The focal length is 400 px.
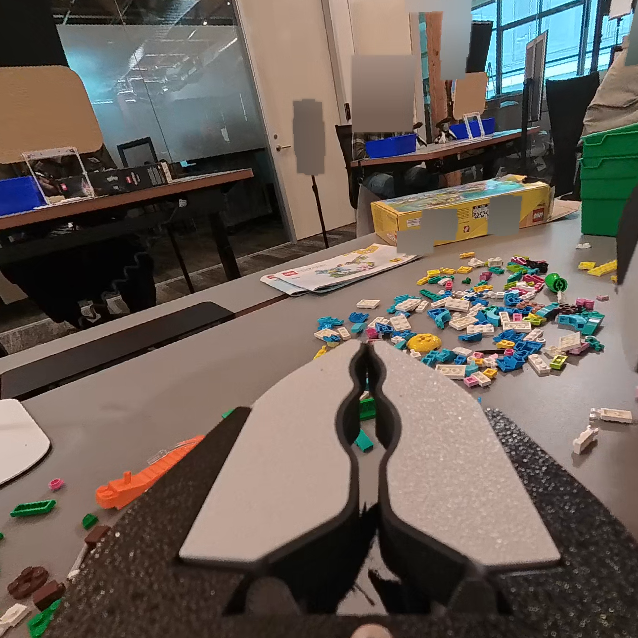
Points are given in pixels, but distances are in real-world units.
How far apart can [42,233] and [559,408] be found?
1.785m

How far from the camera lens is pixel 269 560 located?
60 mm

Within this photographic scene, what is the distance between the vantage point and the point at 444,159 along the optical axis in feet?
8.349

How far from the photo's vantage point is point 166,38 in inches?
145.22

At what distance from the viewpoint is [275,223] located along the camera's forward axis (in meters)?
4.566

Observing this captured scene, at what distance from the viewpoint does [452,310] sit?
1.359ft

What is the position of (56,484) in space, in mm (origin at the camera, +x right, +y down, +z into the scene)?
(-174, 114, 278)

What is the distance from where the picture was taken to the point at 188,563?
6.1cm

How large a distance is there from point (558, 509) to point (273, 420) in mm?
61

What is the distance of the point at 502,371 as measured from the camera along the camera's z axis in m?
0.295

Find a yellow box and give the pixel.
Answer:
(463, 212)

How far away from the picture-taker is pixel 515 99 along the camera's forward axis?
4.810m

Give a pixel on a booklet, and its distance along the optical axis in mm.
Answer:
(335, 268), 633 mm

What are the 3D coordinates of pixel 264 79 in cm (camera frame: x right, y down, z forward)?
(-45.1, -216.3, 413.8)

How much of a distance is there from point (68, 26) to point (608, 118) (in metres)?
3.586

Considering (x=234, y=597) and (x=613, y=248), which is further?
(x=613, y=248)

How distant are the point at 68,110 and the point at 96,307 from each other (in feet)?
2.095
